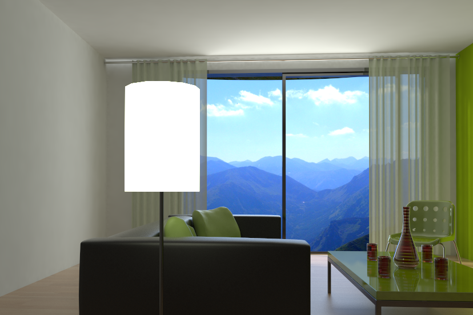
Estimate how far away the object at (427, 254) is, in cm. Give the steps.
Edges: (427, 244), (427, 262)
True size ≈ 12.8 cm
Size in pixels = 262 − 244 = 18 px
Focal length ≈ 510 px
Distance = focal length × true size / size in pixels = 510 × 12.8 / 18 = 362.7 cm
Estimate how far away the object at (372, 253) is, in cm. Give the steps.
Edges: (372, 242), (372, 260)
True size ≈ 13.0 cm
Size in pixels = 260 − 242 = 18 px
Distance = focal length × true size / size in pixels = 510 × 13.0 / 18 = 368.3 cm
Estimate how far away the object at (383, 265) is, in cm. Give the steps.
Edges: (384, 255), (384, 278)
True size ≈ 13.3 cm
Size in pixels = 278 − 255 = 23 px
Distance = focal length × true size / size in pixels = 510 × 13.3 / 23 = 294.9 cm
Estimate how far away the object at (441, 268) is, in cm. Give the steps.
Edges: (441, 257), (441, 280)
True size ≈ 13.0 cm
Size in pixels = 280 − 257 = 23 px
Distance = focal length × true size / size in pixels = 510 × 13.0 / 23 = 288.3 cm
